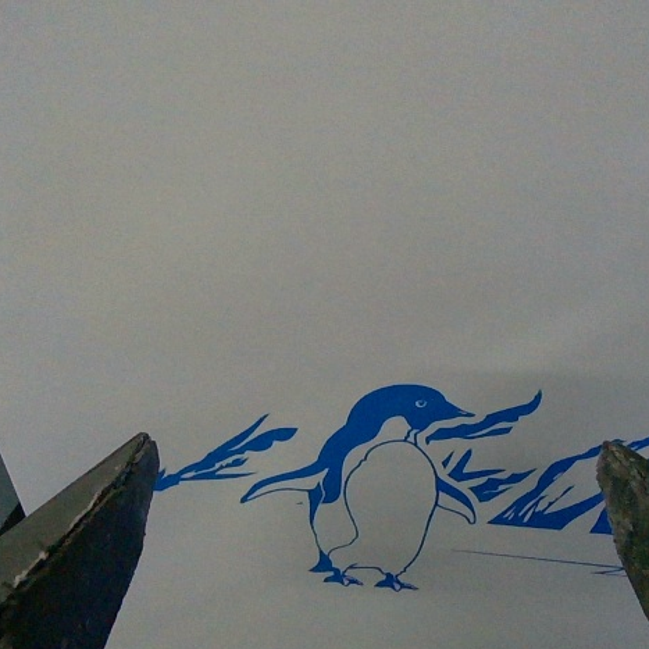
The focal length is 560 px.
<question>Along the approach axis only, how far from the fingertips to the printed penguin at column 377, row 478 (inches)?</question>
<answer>Approximately 4.0in.</answer>
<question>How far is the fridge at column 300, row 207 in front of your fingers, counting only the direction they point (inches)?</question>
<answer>Approximately 4.3in.</answer>
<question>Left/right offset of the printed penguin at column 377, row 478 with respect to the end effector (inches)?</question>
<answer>0.5in to the right.</answer>
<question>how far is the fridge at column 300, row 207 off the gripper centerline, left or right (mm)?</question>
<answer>18mm to the left.</answer>
